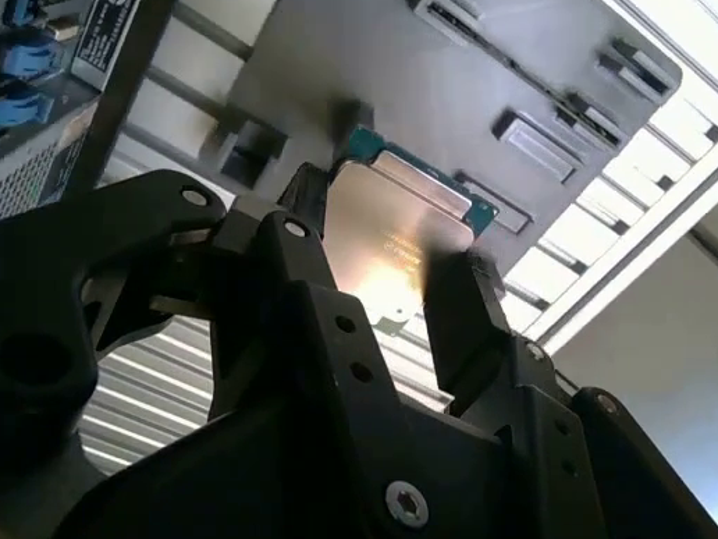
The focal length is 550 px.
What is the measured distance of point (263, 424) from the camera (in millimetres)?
75

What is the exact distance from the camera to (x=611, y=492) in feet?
0.322

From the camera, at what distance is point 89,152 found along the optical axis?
0.324 meters

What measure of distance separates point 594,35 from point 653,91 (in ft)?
0.147

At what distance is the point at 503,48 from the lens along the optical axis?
0.304 meters

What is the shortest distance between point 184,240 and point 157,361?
14.57 inches

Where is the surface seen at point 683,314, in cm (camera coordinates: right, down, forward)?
(88.8, 12.2, 147.8)

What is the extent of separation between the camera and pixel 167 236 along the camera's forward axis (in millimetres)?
95

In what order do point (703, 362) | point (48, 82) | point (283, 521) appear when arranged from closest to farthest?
point (283, 521), point (48, 82), point (703, 362)

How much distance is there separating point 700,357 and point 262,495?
6.006 feet

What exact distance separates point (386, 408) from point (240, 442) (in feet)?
0.064

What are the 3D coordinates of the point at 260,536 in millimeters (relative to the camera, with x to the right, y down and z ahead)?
(-11, 30, 62)

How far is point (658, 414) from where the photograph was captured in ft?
5.634

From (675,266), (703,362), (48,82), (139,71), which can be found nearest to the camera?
(48,82)

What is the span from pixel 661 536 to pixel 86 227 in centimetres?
10.4

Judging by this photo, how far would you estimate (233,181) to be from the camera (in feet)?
1.014

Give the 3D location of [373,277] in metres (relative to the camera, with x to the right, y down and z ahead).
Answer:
(0.004, 0.002, 0.154)

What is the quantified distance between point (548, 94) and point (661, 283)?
1.298 metres

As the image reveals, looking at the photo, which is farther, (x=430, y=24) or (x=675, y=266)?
(x=675, y=266)

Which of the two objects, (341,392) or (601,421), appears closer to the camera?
(341,392)

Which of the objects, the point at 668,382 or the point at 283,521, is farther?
the point at 668,382

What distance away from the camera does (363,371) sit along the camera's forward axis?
80 mm

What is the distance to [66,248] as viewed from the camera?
80 mm
